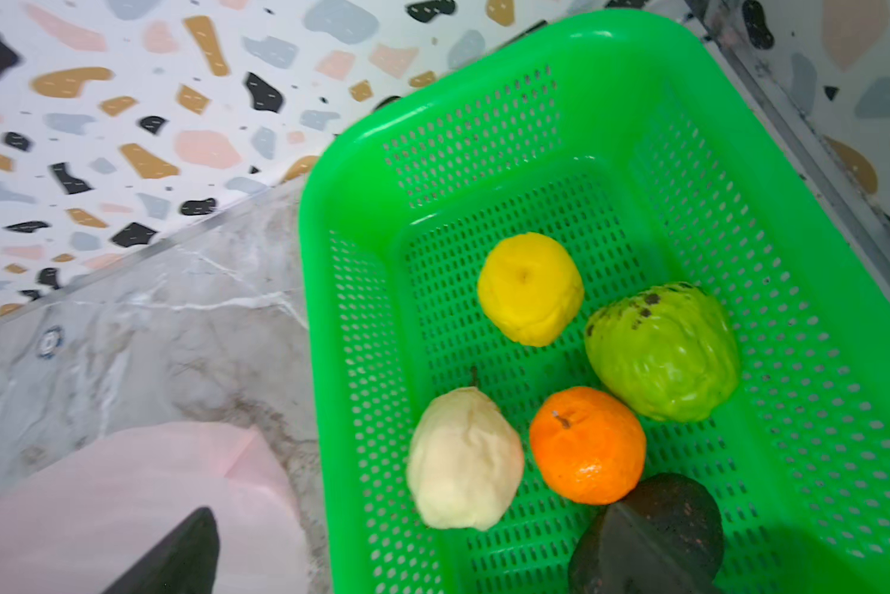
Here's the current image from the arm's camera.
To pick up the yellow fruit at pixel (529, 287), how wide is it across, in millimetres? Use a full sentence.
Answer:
For the yellow fruit at pixel (529, 287), the width is 65 millimetres.
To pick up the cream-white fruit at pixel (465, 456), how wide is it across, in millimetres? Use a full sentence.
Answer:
For the cream-white fruit at pixel (465, 456), the width is 67 millimetres.
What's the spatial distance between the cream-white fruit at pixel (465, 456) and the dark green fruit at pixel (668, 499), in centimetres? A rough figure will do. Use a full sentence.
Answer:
Measured in 3D, the distance from the cream-white fruit at pixel (465, 456) to the dark green fruit at pixel (668, 499) is 10 centimetres.
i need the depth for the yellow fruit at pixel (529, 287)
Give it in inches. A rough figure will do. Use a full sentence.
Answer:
From where the picture was taken, the yellow fruit at pixel (529, 287) is about 10 inches away.
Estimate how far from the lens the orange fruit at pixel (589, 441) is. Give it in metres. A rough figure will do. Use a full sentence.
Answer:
Seen from the camera, the orange fruit at pixel (589, 441) lies at a depth of 0.22 metres.
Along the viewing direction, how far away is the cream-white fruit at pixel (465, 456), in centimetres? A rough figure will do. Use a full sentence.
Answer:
The camera is separated from the cream-white fruit at pixel (465, 456) by 22 centimetres.
